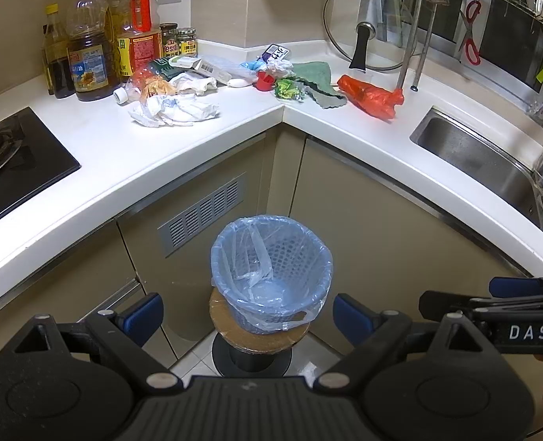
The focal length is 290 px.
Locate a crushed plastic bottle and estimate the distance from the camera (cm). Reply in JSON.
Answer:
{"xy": [134, 90], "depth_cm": 52.4}

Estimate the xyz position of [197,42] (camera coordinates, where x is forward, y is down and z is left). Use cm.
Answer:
(72.4, -51.9, 20.5)

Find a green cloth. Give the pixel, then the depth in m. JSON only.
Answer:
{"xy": [315, 75], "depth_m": 0.610}

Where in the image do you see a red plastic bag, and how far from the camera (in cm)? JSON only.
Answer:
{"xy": [370, 95], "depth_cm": 57.1}

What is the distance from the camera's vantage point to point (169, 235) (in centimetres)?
51.3

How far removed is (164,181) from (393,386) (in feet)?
1.330

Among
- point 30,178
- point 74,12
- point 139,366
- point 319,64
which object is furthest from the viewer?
point 319,64

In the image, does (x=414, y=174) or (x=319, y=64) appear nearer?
(x=414, y=174)

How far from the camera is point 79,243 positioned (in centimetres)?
34.2

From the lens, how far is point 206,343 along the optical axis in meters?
1.030

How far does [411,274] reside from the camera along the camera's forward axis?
606 millimetres

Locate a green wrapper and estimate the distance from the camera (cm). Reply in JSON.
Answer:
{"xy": [288, 89], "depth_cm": 56.8}

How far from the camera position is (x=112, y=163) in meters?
0.379

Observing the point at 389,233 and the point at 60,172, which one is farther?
the point at 389,233

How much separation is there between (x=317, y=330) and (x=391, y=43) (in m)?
1.106

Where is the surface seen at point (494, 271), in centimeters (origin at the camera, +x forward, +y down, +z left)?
(46.0, 9.7, -45.2)

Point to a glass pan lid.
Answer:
(370, 28)

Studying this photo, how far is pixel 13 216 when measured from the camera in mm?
280

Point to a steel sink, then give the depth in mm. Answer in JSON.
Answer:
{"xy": [492, 161], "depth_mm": 722}

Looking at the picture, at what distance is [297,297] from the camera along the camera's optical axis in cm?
71.2

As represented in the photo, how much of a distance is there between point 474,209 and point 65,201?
636mm

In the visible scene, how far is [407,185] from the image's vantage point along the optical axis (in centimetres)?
49.6

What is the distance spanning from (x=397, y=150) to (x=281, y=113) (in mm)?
237
